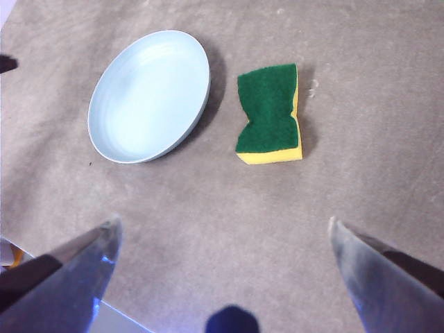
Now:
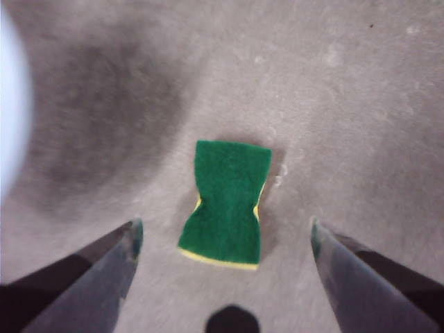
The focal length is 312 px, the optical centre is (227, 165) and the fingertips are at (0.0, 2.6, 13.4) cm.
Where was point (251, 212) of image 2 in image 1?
[288, 115]
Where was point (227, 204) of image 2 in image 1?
[267, 112]
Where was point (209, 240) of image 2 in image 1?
[257, 139]
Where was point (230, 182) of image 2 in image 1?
[266, 95]
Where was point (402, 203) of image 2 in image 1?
[427, 76]
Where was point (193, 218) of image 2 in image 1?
[243, 131]
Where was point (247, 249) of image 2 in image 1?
[286, 136]
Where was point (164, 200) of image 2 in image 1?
[225, 133]
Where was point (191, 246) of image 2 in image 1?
[244, 148]
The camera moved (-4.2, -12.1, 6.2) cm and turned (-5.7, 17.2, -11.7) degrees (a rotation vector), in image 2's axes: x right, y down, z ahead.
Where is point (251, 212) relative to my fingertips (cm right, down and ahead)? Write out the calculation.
In image 1: (288, 115)
Lens distortion: small
With the camera's turn undone = (288, 115) rotated by (5.7, -17.2, 11.7) degrees = (206, 88)
Parallax in y = 88 - 212 = -124 px
Pixels from centre = 88 - 165 = -77 px
Depth = (focal length × move down - pixels from centre × move ahead) / parallax = (312 × (-12.1) - (-77) × 6.2) / (-124) = (-3775.2 - (-477.4)) / (-124) = -3297.8 / (-124) = 26.6 cm
Right of the camera = (x - centre x) × depth / focal length = (251 - 227) × 26.6 / 312 = 2.0 cm
Down from the camera = (y - centre y) × depth / focal length = (212 - 165) × 26.6 / 312 = 4.0 cm
From the fingertips = (right, down, depth) - fingertips = (2.0, 4.0, 26.6) - (0.0, 2.6, 13.4) = (2.0, 1.4, 13.2) cm
Between the fingers? no
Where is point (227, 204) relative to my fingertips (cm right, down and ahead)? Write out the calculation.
In image 1: (267, 112)
Lens distortion: small
With the camera's turn undone = (267, 112) rotated by (5.7, -17.2, 11.7) degrees = (187, 79)
Parallax in y = 79 - 204 = -125 px
Pixels from centre = 79 - 165 = -86 px
Depth = (focal length × move down - pixels from centre × move ahead) / parallax = (312 × (-12.1) - (-86) × 6.2) / (-125) = (-3775.2 - (-533.2)) / (-125) = -3242 / (-125) = 25.9 cm
Right of the camera = (x - centre x) × depth / focal length = (227 - 227) × 25.9 / 312 = 0.0 cm
Down from the camera = (y - centre y) × depth / focal length = (204 - 165) × 25.9 / 312 = 3.2 cm
From the fingertips = (right, down, depth) - fingertips = (0.0, 3.2, 25.9) - (0.0, 2.6, 13.4) = (0.0, 0.6, 12.5) cm
Between the fingers? no
